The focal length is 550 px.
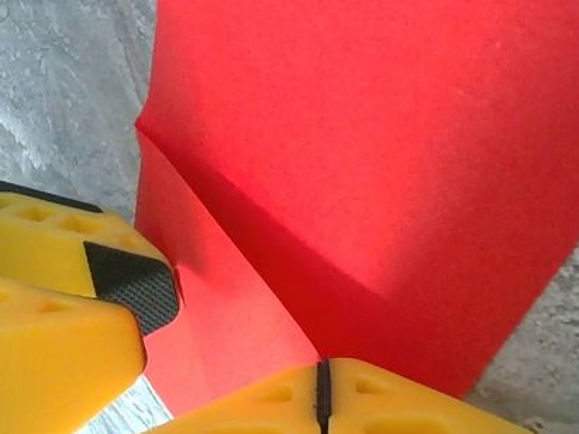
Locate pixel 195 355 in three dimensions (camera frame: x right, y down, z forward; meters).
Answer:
(-0.026, 0.038, 0.155)

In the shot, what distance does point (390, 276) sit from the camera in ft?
0.30

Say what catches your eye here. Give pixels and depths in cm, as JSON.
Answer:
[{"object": "red sheet", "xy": [457, 54], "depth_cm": 7.1}]

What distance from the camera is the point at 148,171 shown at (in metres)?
0.14

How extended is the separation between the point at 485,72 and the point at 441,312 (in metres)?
0.04

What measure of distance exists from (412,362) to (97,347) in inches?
2.23

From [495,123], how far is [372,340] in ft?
0.15

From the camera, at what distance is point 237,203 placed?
11.8cm

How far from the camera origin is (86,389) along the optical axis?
10.3cm

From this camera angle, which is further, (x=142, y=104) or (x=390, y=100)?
(x=142, y=104)

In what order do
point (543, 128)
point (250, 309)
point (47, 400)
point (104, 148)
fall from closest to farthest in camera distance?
point (543, 128) → point (47, 400) → point (250, 309) → point (104, 148)

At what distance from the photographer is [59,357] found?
0.327 feet

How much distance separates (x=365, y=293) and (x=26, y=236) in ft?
0.28

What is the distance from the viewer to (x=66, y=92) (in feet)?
0.55

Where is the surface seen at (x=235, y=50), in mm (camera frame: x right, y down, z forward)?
(-10, -32, 103)

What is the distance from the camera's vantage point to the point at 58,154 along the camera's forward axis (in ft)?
0.61

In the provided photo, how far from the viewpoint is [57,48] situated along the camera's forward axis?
0.537 ft

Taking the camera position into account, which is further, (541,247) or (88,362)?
(88,362)
